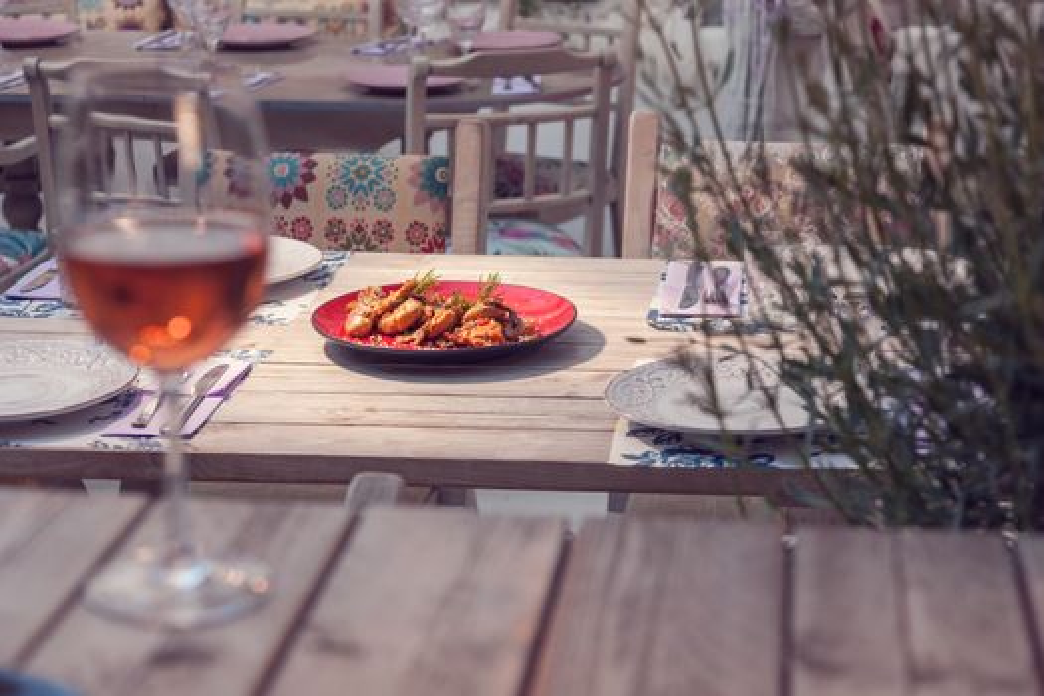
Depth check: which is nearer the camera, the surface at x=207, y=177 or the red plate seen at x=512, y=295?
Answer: The surface at x=207, y=177.
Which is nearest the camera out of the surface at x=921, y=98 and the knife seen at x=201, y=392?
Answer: The surface at x=921, y=98.
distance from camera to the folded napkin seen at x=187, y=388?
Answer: 284 centimeters.
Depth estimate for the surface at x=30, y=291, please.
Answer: 325 centimeters.
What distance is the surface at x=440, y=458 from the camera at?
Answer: 265 centimeters.
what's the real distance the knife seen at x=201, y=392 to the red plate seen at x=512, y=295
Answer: 49 centimeters.
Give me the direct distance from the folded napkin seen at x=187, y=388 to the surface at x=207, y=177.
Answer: 103 centimeters.
